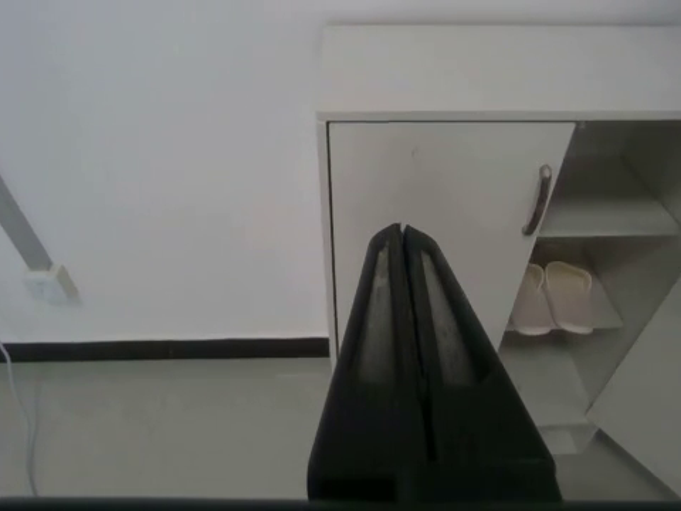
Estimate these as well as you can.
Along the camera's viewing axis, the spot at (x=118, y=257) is 32.5 inches out.
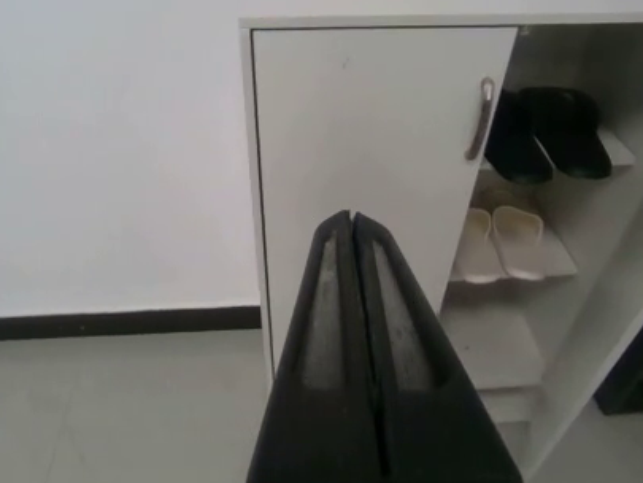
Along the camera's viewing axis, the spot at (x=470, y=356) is 33.5 inches out.
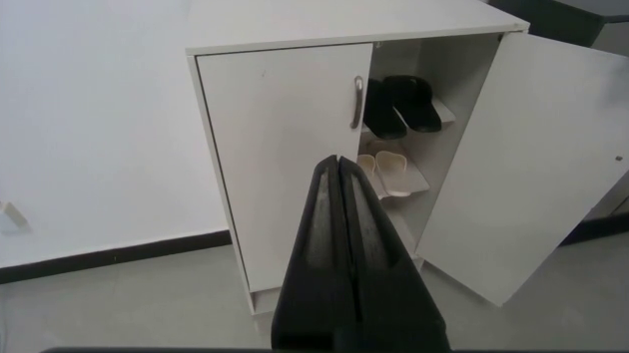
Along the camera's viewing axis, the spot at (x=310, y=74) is 16.4 inches out.
